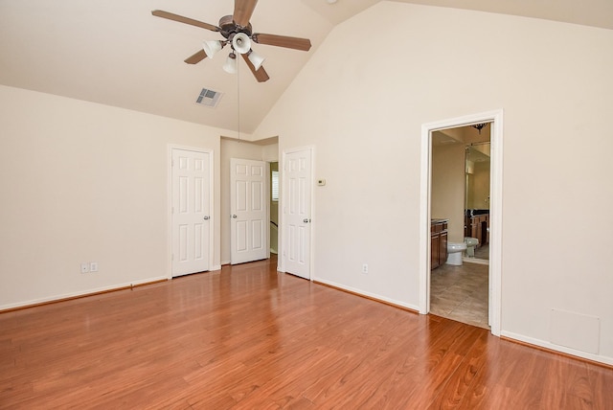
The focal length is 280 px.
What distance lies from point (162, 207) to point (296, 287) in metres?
2.52

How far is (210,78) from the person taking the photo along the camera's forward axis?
13.4ft

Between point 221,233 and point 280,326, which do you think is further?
point 221,233

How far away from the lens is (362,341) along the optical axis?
262 cm

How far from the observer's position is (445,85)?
3.07 m

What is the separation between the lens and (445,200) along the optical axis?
611 centimetres

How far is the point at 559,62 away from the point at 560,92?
10.0 inches

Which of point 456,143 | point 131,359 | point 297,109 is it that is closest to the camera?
point 131,359

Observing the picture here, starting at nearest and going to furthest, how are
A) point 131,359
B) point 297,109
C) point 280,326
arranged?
1. point 131,359
2. point 280,326
3. point 297,109

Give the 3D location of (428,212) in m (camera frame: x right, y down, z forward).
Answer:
(1.40, 0.08, 3.22)

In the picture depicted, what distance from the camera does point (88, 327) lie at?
294cm

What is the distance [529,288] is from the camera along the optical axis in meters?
2.58

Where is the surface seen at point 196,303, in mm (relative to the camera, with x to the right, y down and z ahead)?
(-1408, 1260, 3596)

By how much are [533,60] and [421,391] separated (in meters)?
2.93

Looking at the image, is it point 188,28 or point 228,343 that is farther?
point 188,28

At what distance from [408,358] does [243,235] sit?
4080mm

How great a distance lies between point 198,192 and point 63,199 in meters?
1.83

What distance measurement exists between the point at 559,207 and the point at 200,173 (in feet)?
15.9

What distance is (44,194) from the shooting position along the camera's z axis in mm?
3533

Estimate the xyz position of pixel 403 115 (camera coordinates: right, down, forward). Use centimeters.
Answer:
(118, -109, 340)

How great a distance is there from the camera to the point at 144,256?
14.3 ft

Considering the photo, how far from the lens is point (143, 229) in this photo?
14.3 feet

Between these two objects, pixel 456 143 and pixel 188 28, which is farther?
pixel 456 143
